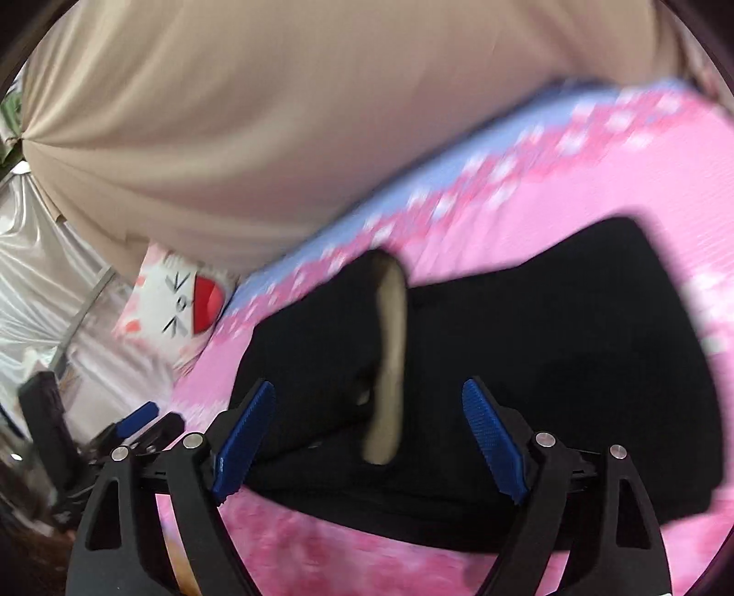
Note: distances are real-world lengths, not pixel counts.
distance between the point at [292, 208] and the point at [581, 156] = 52.4 cm.
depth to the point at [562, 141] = 22.2 cm.
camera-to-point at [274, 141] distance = 38.8 cm.
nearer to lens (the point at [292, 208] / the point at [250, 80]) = The point at [250, 80].
